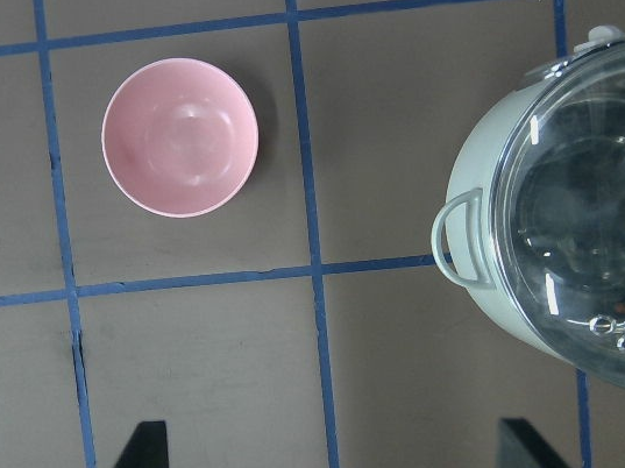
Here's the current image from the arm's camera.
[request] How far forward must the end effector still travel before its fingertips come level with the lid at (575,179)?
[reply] 0.294 m
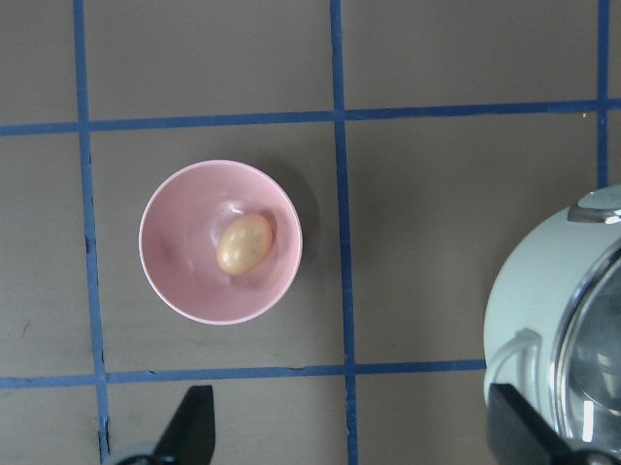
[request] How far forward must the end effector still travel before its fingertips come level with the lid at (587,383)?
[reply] 0.198 m
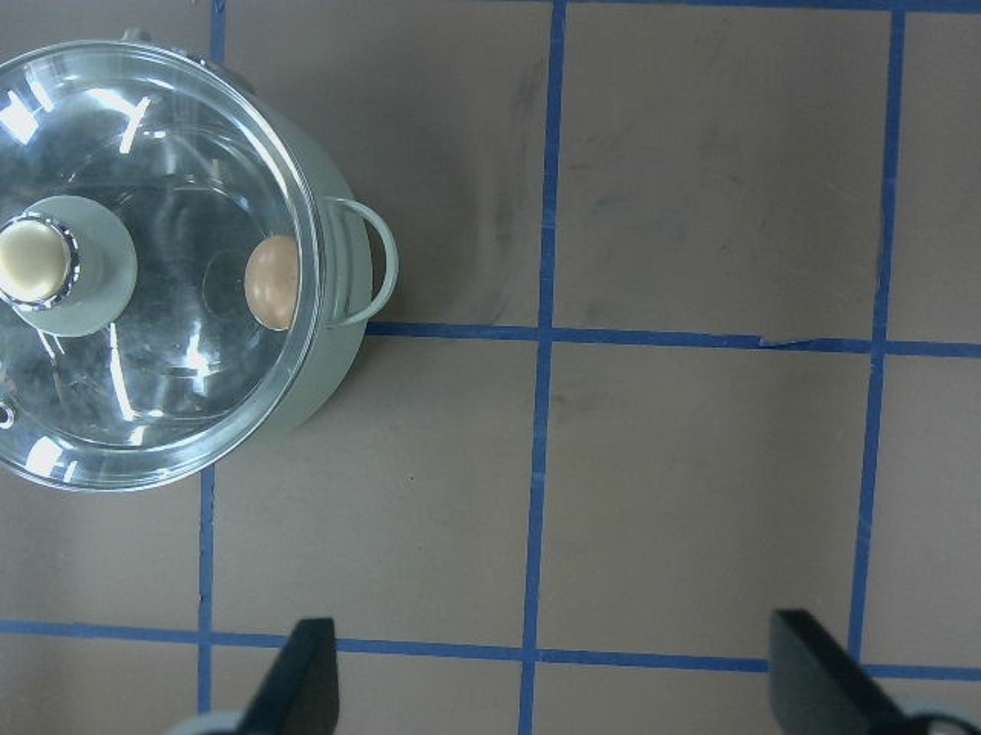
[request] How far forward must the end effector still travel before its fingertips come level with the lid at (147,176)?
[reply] 0.308 m
